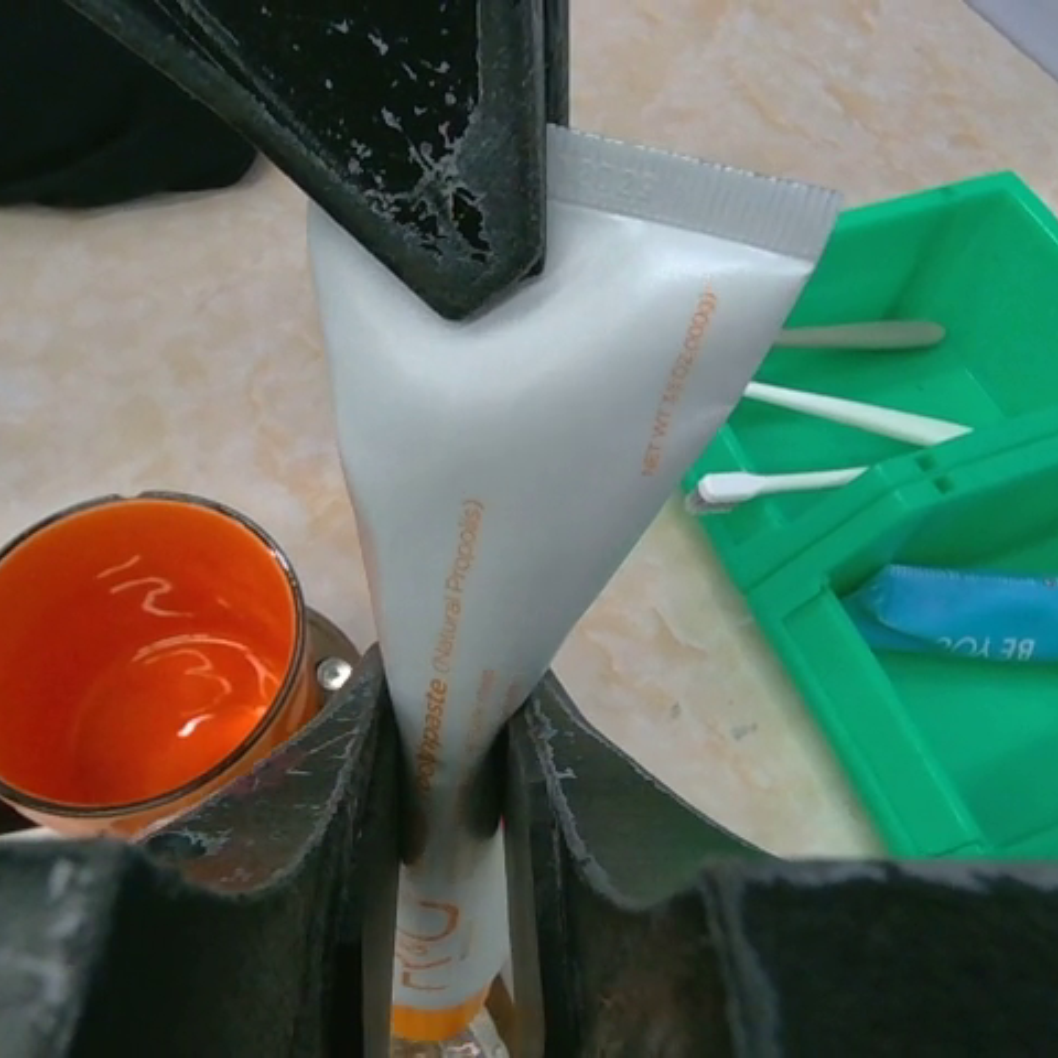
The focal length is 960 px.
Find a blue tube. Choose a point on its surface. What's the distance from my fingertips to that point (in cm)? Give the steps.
Where the fingertips would meet: pixel (457, 667), depth ~ 14.9 cm
Blue tube: pixel (926, 611), depth ~ 34.1 cm
Ahead = object depth - fingertip depth = 34.1 - 14.9 = 19.2 cm
Right of the fingertips ~ 16.3 cm
Down from the fingertips ~ 0.7 cm
Total distance = sqrt(ahead**2 + right**2 + down**2) = sqrt(19.2**2 + 16.3**2 + 0.7**2) = 25.2 cm
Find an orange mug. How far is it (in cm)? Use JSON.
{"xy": [142, 660], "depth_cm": 30.1}
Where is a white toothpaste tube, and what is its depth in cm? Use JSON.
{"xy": [532, 417], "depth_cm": 9.5}
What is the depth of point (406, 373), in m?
0.097
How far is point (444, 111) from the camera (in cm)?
7.9
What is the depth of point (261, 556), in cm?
25.4
